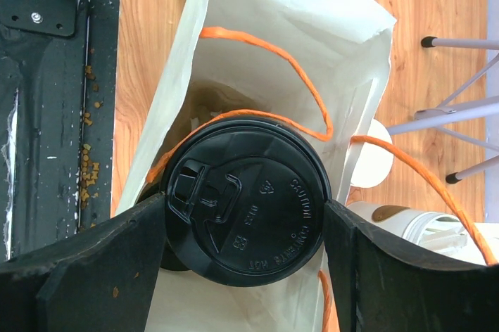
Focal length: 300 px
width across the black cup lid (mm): 78
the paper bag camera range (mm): 185
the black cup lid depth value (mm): 142
